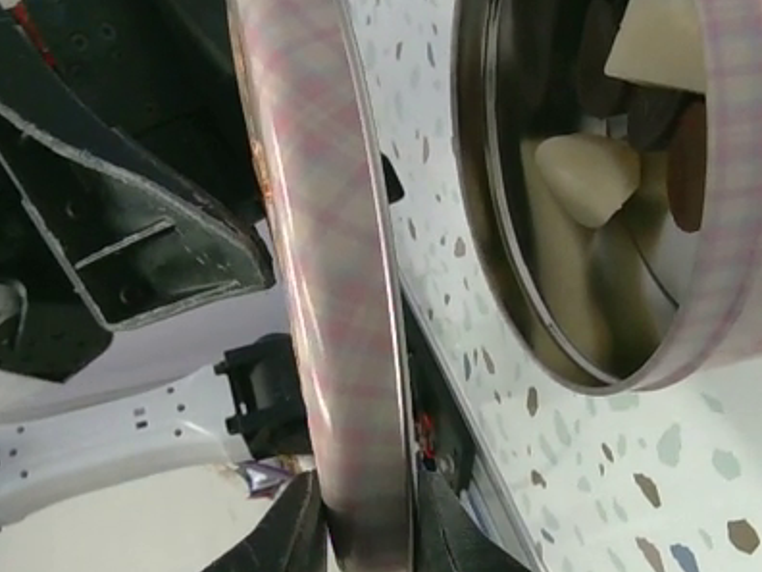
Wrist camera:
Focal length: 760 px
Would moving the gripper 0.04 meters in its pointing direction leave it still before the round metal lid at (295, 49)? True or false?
false
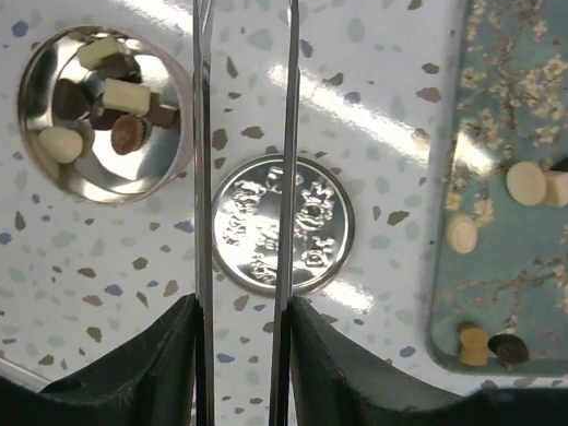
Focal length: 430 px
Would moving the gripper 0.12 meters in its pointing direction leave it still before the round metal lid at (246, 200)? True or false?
true
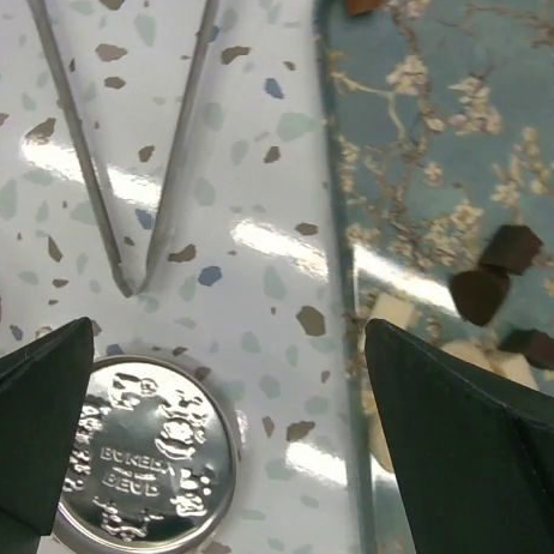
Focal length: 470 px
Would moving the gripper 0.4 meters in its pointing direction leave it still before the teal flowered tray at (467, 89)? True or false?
false
